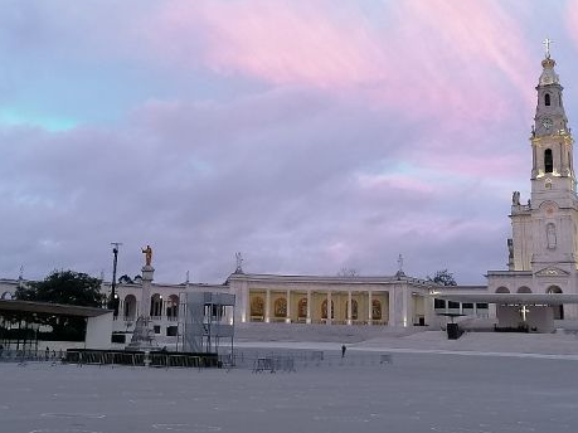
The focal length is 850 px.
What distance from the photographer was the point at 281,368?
47.2 meters

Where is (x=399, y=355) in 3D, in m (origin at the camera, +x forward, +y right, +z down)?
(69.71, 8.74, 11.06)

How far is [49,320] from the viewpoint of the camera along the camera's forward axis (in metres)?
68.4

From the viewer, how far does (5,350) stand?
49431mm

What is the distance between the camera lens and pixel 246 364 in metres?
49.2

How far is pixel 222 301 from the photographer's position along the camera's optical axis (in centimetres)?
5096

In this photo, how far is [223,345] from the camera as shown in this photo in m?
79.9

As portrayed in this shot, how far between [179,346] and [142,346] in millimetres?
3005

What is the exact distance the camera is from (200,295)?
51563mm

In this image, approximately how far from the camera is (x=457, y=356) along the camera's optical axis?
68.3 metres

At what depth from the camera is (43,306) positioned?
58.6 m

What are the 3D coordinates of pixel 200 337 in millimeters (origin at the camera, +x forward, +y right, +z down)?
(52426, -5430, 7422)

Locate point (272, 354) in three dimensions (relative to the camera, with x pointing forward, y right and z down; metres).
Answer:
(57.95, -1.16, 9.23)
